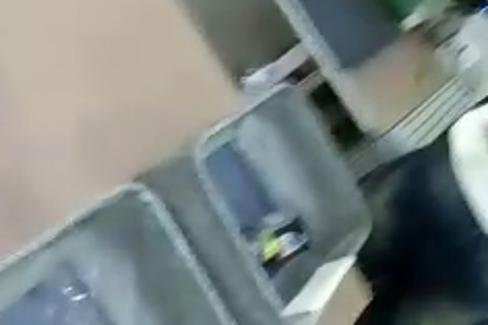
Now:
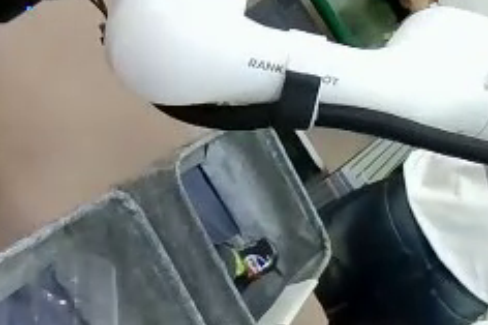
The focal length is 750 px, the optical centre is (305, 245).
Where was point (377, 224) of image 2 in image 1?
[422, 192]
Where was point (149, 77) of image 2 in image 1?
moved
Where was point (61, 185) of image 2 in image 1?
[80, 174]
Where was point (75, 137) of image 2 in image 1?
[96, 123]
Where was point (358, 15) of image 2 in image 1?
out of view
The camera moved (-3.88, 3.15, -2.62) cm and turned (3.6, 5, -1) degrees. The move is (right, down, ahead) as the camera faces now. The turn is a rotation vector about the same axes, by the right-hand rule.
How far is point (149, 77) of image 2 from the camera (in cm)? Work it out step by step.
In image 1: it moved, so can't triangulate
Depth by eye ≈ 48.8 cm
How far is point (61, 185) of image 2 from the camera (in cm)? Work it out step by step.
In image 1: (80, 174)
Lens distortion: too large to triangulate
Depth by eye ≈ 74.7 cm
